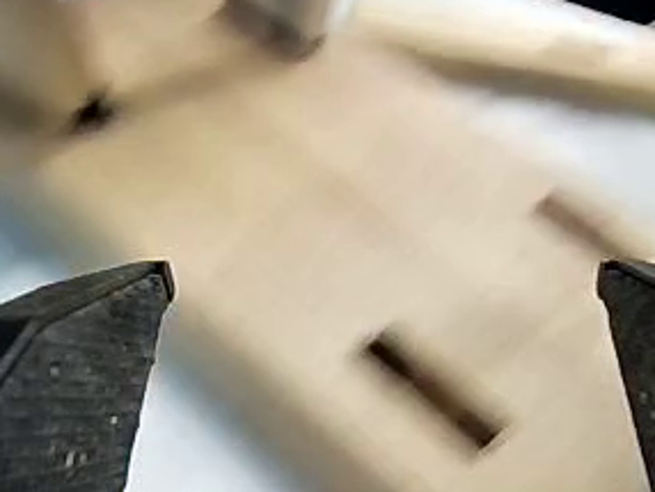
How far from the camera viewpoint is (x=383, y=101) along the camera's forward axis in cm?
23.9

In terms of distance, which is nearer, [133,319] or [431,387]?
[133,319]

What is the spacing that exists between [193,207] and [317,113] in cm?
6.2

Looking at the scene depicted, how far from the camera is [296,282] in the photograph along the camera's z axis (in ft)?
0.579

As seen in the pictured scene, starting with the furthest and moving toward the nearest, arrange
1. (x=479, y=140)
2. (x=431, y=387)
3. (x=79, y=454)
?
1. (x=479, y=140)
2. (x=431, y=387)
3. (x=79, y=454)

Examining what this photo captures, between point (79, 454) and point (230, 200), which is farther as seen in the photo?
point (230, 200)

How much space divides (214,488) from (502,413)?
2.68 inches

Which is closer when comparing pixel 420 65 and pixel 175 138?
pixel 175 138

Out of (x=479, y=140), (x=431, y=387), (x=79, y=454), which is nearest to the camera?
(x=79, y=454)

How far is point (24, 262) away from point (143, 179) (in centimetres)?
4.1

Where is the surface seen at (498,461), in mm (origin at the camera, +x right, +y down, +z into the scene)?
(38, 47, 151)

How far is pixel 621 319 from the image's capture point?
9.1 cm

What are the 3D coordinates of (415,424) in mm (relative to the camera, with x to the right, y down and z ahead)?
(20, 40, 154)

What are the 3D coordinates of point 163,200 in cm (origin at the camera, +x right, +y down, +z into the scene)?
(-4.4, -1.2, 18.7)

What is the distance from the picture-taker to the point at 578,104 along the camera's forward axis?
1.007 feet

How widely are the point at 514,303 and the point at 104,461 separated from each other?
0.130 meters

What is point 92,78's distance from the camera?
0.195m

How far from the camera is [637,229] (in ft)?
0.722

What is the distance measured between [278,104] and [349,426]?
11.7 centimetres

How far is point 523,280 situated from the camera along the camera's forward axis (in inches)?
7.62

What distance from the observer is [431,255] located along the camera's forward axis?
0.193m

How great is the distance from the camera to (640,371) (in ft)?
0.283

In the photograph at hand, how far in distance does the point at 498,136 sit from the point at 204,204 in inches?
4.33
